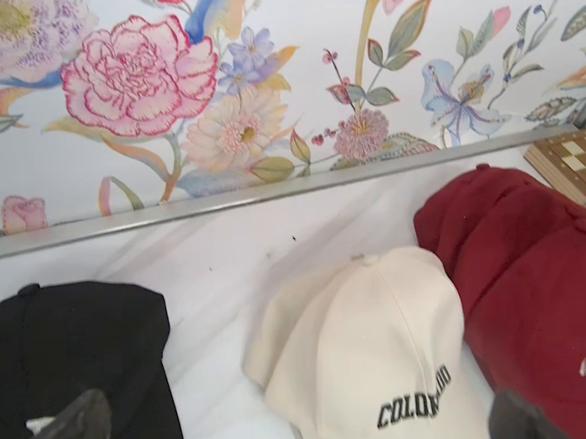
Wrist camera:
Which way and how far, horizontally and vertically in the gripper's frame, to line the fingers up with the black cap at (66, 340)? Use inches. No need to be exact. 7 inches to the left / 6 inches down.
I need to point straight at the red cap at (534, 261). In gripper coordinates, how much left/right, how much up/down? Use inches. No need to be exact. 9 inches to the right / 5 inches down.
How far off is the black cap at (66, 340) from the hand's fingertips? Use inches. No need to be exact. 11 inches.
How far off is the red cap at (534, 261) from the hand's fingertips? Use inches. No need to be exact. 13 inches.
